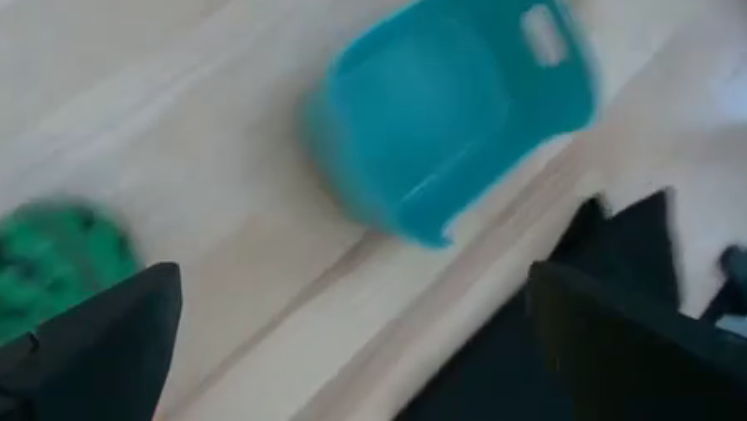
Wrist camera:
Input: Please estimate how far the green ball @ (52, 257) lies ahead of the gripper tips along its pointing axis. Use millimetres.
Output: 66 millimetres.
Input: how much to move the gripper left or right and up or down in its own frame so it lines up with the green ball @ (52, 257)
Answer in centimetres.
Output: Left 9.7 centimetres / down 2.5 centimetres.
